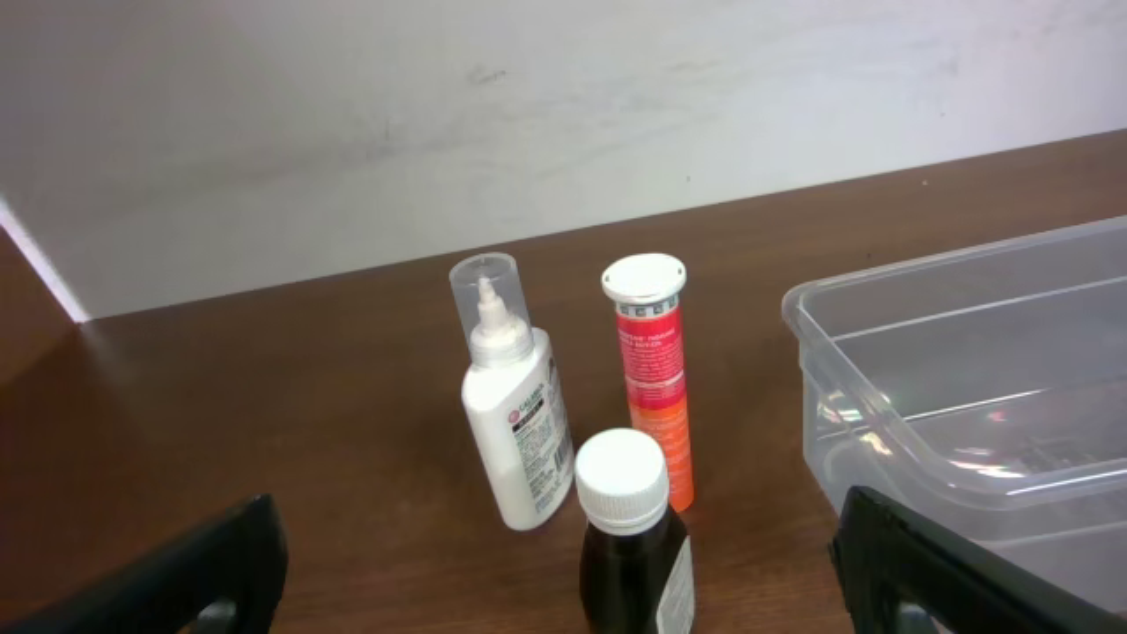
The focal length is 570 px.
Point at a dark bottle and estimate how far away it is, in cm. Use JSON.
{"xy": [636, 566], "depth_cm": 18.4}
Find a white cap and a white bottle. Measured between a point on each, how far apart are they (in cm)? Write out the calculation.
White cap: at (620, 460), depth ≈ 18.3 cm
White bottle: at (511, 386), depth ≈ 25.3 cm
Offset across the image ≈ 4.4 cm
Depth offset = 25.3 - 18.3 = 7.0 cm
Straight-line distance = √(offset across the image² + depth offset²) = √(4.4² + 7.0²) = 8.3 cm
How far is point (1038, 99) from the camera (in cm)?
58.3
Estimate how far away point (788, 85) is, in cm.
56.2
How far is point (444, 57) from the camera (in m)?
0.534
